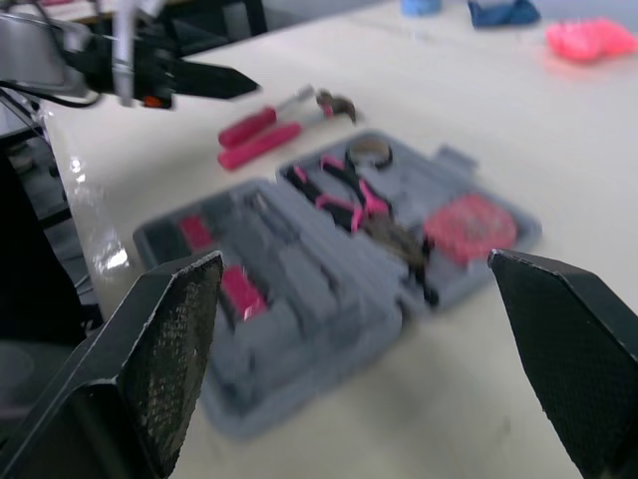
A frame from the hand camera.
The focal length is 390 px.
### Which has the larger distance to the camera, the case at 329,279 or the spot at pixel 320,98? Tell me briefly.
Farther: the spot at pixel 320,98

### Which has the larger distance to the camera, the spot at pixel 139,303 or the spot at pixel 270,285? Tell me briefly.
Farther: the spot at pixel 270,285

### Which has the larger distance to the camera, the spot at pixel 94,156 or the spot at pixel 289,199? Tell me briefly.
Farther: the spot at pixel 94,156

### Which has the larger distance to the camera, the spot at pixel 414,322 or the spot at pixel 118,248? Tell me briefly.
Farther: the spot at pixel 118,248

### The spot at pixel 289,199 to the case at 329,279, how far? Tell me briefly.
9cm

### how far is it the spot at pixel 414,322 to the spot at pixel 320,98
Tell me briefly.
It's about 32cm.

